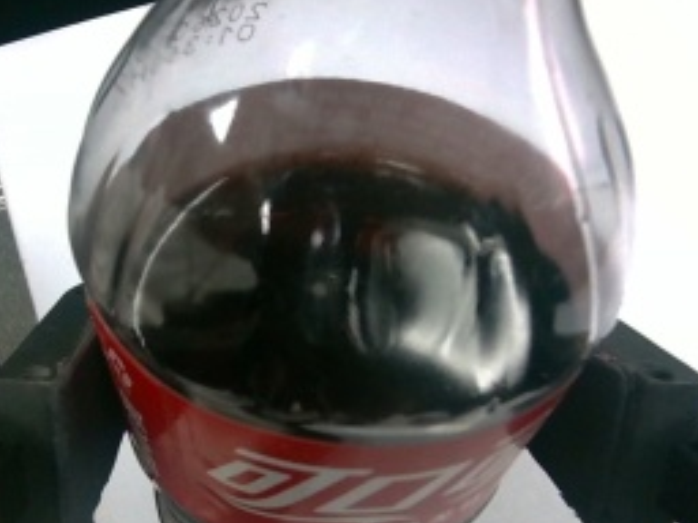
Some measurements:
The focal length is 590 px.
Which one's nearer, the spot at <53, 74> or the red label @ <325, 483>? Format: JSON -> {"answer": "red label @ <325, 483>"}
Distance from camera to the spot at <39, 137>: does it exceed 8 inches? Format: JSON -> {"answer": true}
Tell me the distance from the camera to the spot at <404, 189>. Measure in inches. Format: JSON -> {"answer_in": 2.3}
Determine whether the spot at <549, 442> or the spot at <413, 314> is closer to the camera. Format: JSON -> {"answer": "spot at <413, 314>"}
